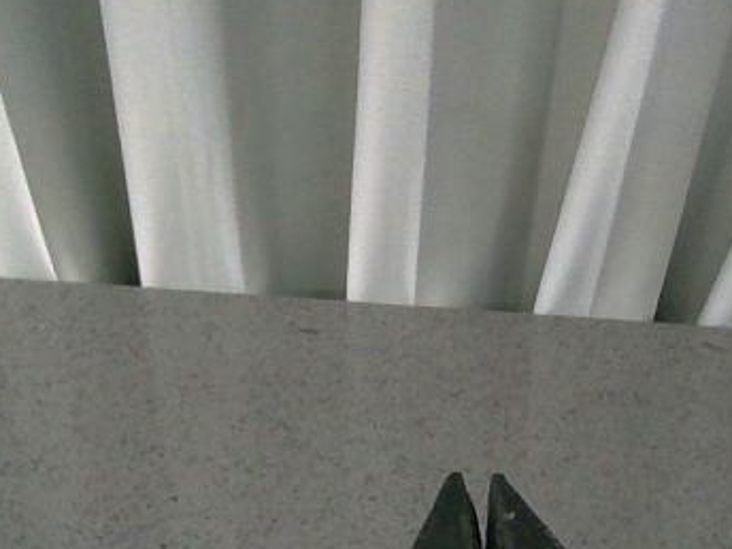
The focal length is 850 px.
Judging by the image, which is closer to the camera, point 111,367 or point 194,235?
point 111,367

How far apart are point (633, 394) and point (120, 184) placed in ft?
1.26

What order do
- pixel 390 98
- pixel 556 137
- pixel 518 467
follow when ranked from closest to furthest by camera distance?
pixel 518 467, pixel 390 98, pixel 556 137

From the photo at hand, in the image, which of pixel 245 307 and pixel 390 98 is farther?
pixel 245 307

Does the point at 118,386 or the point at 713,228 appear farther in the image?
the point at 713,228

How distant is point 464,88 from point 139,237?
0.803 feet

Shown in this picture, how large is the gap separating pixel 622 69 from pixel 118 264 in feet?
1.26

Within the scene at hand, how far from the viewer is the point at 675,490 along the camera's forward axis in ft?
1.49

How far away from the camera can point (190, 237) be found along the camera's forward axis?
59.0 centimetres

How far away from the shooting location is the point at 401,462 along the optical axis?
1.533 feet

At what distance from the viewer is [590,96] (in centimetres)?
52.8

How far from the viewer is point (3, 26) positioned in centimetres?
51.2

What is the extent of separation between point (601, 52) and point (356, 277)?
8.54 inches

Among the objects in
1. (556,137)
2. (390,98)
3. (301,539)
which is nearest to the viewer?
(301,539)

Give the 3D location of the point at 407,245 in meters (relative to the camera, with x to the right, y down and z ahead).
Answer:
(0.028, -0.019, 0.573)

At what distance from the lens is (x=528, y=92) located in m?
0.55

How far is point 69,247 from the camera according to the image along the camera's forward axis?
0.61m

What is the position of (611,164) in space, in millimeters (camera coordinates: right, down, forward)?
(151, -67, 522)

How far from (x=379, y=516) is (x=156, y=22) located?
0.30m

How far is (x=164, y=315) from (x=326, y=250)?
0.12 metres

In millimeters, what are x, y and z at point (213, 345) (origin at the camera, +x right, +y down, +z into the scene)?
(-99, 47, 556)

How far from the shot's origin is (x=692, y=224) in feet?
1.92

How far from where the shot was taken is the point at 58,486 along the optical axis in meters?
0.44
